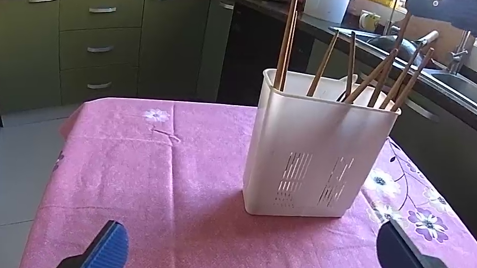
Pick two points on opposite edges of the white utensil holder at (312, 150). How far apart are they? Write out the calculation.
Real span ≈ 16.3 cm
Edge pixels: (307, 216), (334, 79)
Span in pixels = sqrt((334 - 307)^2 + (216 - 79)^2) = 140 px
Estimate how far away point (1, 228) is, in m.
0.940
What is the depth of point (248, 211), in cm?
36.3
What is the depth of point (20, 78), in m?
1.368
